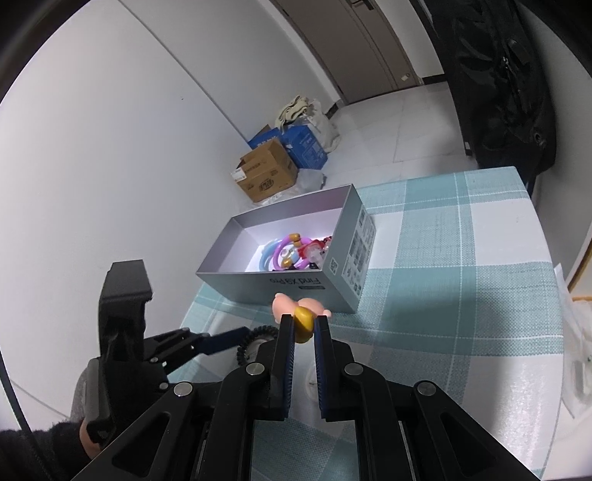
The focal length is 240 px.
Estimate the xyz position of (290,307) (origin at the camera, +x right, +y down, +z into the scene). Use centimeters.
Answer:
(-0.3, 3.6, 12.4)

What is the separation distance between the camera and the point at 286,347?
0.283 ft

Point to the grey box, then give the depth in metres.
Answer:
[299,285], 0.178 metres

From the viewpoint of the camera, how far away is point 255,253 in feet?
1.107

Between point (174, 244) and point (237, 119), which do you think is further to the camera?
point (237, 119)

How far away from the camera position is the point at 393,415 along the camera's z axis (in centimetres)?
4.8

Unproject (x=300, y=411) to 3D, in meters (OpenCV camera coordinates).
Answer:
(0.003, 0.130, 0.146)

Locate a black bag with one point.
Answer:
(501, 78)

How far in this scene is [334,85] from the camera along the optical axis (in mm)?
2043

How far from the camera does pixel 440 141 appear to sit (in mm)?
956

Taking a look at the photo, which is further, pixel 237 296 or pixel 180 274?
pixel 180 274

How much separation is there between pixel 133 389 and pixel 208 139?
1.258 meters

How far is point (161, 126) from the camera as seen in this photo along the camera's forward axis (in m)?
0.914

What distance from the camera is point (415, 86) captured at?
5.527 feet

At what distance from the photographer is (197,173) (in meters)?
1.075

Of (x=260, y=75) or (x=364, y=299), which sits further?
(x=260, y=75)

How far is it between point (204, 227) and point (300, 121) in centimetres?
83.6

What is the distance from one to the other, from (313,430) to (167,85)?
4.637ft

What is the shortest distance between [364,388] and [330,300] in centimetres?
12.0
